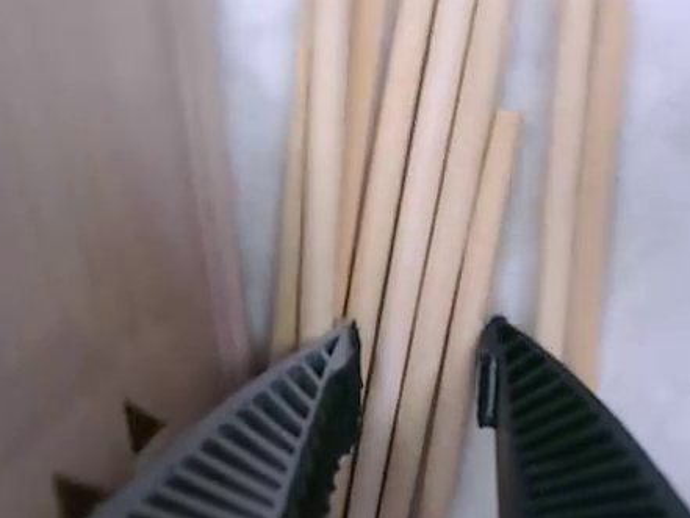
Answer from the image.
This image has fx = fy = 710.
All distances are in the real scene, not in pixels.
How far apart, point to point, are the point at (415, 379) and the point at (274, 501)?
Answer:
42 millimeters.
Who's closer to the camera, the point at (415, 379) or the point at (274, 501)?
Answer:
The point at (274, 501).
How far does the point at (689, 118) lie from the point of view of this shot?
Answer:
108 millimeters.
distance camera the point at (362, 285)
Answer:
127 millimeters.
